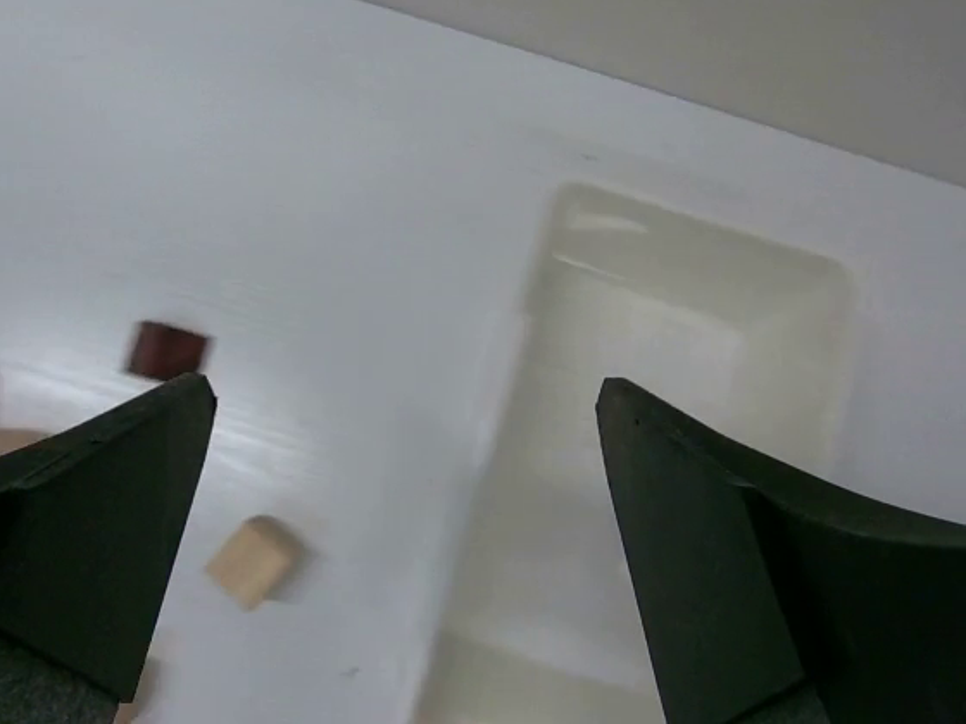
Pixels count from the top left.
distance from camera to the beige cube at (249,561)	0.312m.
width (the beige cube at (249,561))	0.044m.
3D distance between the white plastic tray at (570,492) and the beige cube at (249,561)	0.163m.
